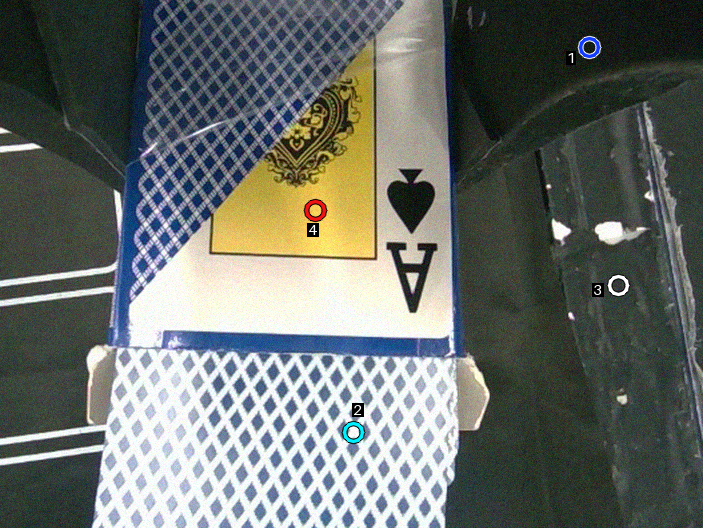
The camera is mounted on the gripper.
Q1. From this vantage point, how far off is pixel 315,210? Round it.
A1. 0.11 m.

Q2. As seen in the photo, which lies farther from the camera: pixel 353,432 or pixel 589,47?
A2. Pixel 353,432.

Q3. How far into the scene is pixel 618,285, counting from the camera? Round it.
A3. 0.34 m.

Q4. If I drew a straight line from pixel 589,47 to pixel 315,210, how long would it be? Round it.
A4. 0.05 m.

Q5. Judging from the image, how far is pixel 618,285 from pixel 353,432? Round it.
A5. 0.27 m.

